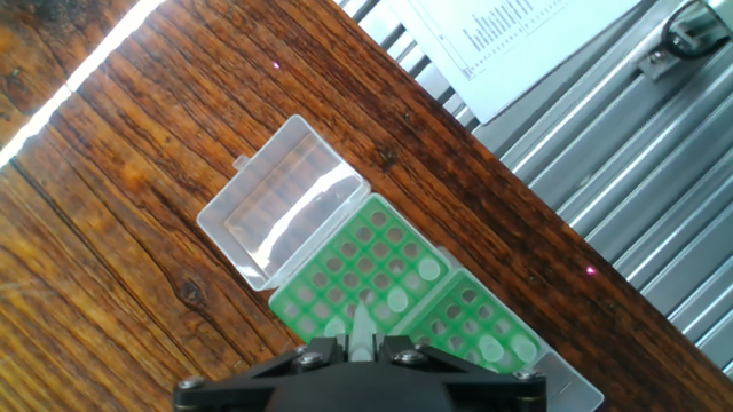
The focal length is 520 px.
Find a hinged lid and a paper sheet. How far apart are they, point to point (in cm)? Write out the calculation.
Hinged lid: pixel (296, 190), depth ≈ 49.3 cm
Paper sheet: pixel (497, 41), depth ≈ 51.4 cm
Gap in the image plane ≈ 24.6 cm
Depth gap = 51.4 − 49.3 = 2.1 cm
Total distance = √(gap in the image plane² + depth gap²) = √(24.6² + 2.1²) = 24.7 cm
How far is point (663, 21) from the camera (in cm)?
50.8
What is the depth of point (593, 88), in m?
0.514
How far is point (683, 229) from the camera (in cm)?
51.9
